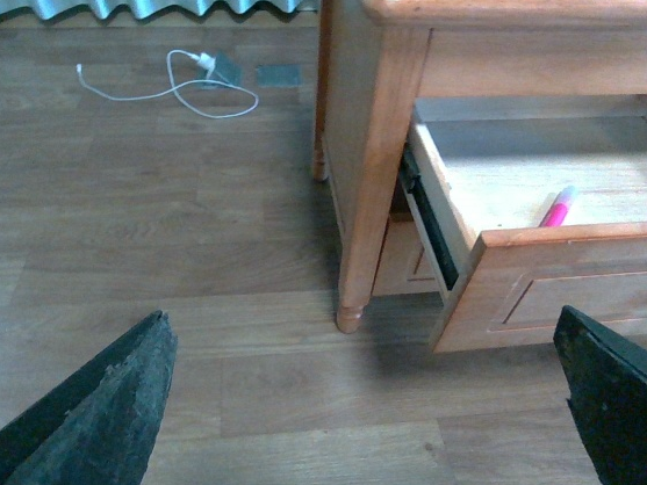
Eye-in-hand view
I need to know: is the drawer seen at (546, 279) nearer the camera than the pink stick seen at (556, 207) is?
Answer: Yes.
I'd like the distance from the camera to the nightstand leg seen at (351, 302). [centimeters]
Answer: 64.6
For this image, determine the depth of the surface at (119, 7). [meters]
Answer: 1.375
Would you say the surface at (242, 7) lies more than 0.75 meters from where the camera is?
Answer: Yes.
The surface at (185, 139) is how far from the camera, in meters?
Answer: 1.017
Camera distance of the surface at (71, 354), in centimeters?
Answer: 67.2
